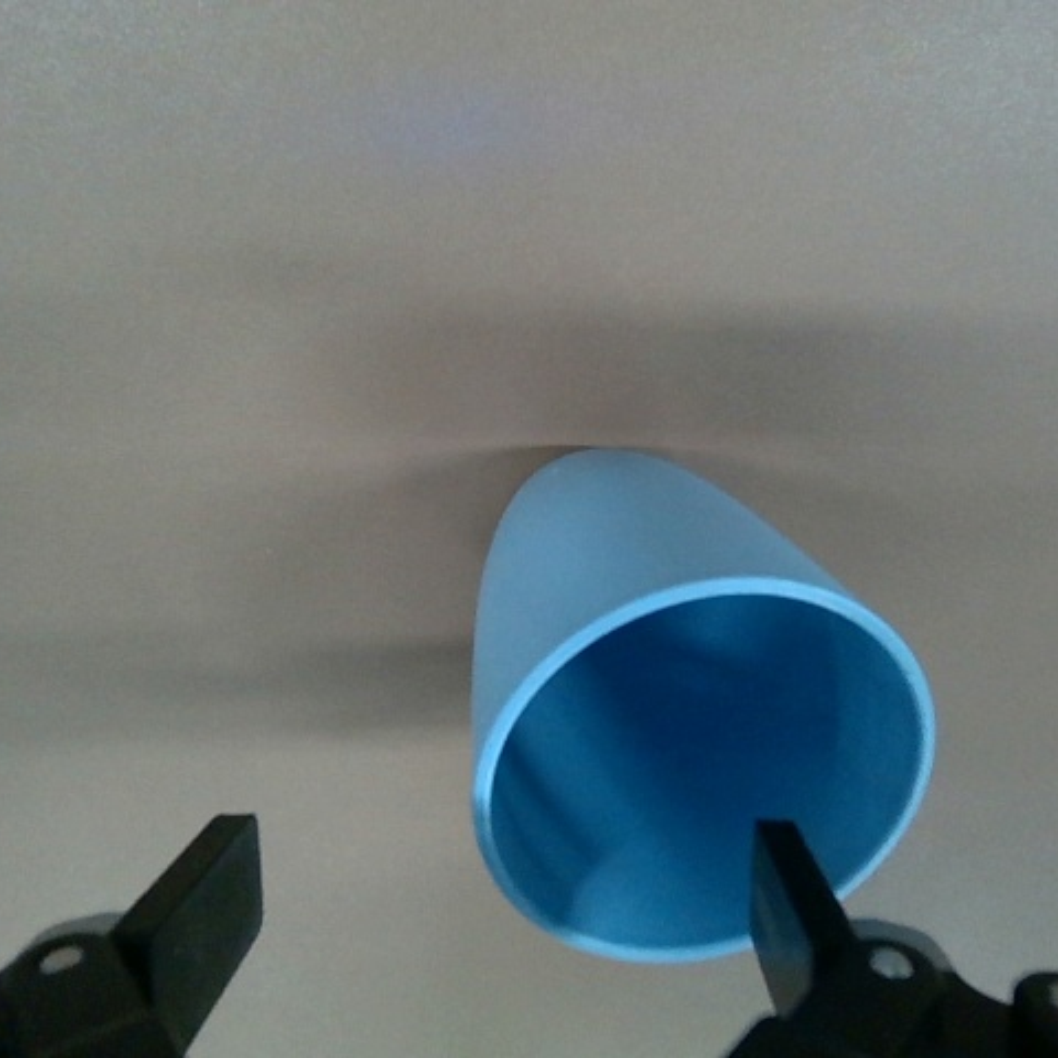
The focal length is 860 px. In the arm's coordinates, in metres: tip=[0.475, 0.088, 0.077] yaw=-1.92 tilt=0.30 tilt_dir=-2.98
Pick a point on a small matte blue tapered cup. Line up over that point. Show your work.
Small matte blue tapered cup: pixel (684, 684)
Where the gripper would land: (513, 842)
Offset right in the picture ≈ 0.048 m
Offset up in the picture ≈ 0.002 m
Picture right, in the arm's axes = (cos(yaw), sin(yaw)) = (cos(-1.92), sin(-1.92)) = (-0.342, -0.940)
Picture up, in the arm's axes = (-sin(yaw), cos(yaw)) = (0.940, -0.342)
Move = offset right × picture right + offset up × picture up = 0.048 × (-0.342, -0.940) + 0.002 × (0.940, -0.342) = (-0.015, -0.046) m
Target = tip + move = (0.475, 0.088) + (-0.015, -0.046) = (0.460, 0.042) m
Distance to move = √((-0.015)² + (-0.046)²) = 0.048 m
Lined up before the move (within 0.02 m)? 0.048 ≥ 0.02, so no
